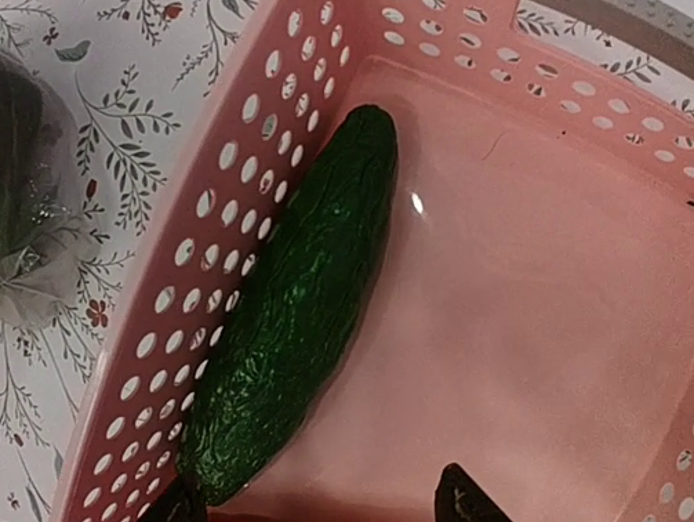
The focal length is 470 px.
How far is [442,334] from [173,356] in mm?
101

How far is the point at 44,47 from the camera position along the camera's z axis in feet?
0.727

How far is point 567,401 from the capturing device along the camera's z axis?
172 mm

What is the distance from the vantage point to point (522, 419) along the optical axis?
17.4 cm

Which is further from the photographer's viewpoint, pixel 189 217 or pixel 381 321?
pixel 381 321

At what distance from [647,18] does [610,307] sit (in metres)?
0.114

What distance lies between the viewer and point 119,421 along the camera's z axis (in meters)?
0.129

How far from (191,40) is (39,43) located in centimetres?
11.4

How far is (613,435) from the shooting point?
16.8 cm

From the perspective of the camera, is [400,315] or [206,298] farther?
[400,315]

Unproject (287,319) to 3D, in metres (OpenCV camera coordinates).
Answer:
(-0.019, 0.019, 0.153)

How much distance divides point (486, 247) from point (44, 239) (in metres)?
0.197

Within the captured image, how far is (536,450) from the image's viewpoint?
0.172 meters

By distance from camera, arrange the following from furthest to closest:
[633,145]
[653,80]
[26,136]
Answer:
[26,136] → [633,145] → [653,80]

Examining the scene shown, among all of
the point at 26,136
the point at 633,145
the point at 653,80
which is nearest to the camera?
the point at 653,80

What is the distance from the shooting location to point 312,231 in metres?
0.157

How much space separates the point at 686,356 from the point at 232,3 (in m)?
0.269

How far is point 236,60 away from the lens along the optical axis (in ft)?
0.369

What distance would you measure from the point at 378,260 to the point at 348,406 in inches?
2.36

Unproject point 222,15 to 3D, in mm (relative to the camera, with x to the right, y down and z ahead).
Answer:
(-60, -122, 206)

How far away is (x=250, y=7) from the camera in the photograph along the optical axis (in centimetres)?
20.4

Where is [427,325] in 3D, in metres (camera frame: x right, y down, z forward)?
(0.031, 0.025, 0.182)
